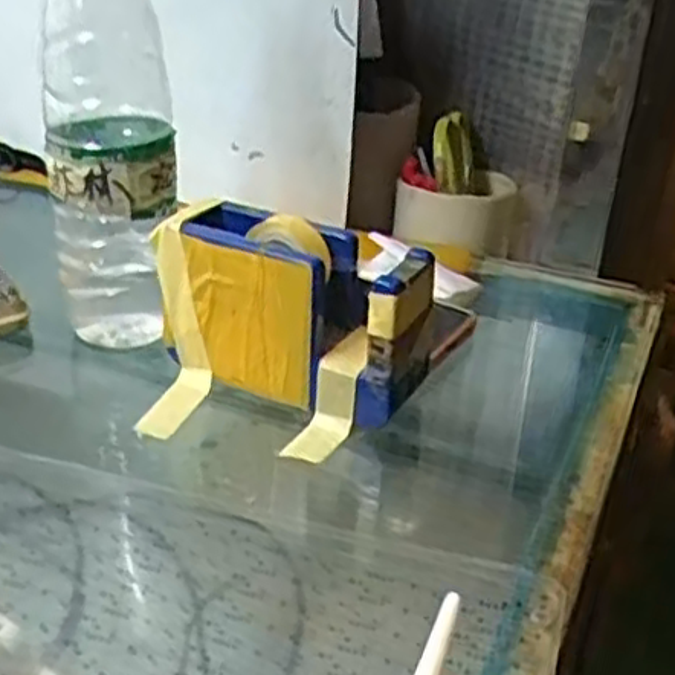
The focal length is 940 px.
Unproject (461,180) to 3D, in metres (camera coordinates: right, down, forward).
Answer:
(0.089, -0.112, 0.676)

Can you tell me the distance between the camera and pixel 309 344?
449 mm

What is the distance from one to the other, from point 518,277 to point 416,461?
0.171 meters

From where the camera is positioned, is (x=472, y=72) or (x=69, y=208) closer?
(x=69, y=208)

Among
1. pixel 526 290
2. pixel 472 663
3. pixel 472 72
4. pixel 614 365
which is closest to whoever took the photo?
pixel 472 663

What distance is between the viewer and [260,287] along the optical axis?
44.7 cm

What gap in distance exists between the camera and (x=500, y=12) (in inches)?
26.59

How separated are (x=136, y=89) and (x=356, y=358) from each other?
0.606 feet

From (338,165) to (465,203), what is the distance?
0.297ft

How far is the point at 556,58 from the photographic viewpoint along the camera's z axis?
649 millimetres

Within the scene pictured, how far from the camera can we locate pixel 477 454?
71.1 cm

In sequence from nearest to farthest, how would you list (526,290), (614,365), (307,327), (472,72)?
(307,327)
(614,365)
(526,290)
(472,72)

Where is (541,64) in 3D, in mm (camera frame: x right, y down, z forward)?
(141, -189, 659)

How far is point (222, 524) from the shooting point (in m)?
0.636

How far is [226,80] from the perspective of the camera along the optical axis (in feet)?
2.110

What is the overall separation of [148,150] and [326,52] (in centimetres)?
18.2

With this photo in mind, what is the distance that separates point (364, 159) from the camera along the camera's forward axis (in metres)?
0.673

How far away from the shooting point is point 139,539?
634mm

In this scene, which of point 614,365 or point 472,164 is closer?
point 614,365

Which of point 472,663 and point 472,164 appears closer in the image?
point 472,663

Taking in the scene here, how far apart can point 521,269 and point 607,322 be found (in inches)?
2.55

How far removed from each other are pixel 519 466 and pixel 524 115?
25.5cm

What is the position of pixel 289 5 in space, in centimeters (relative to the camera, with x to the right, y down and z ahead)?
(-3.0, -20.9, 59.3)
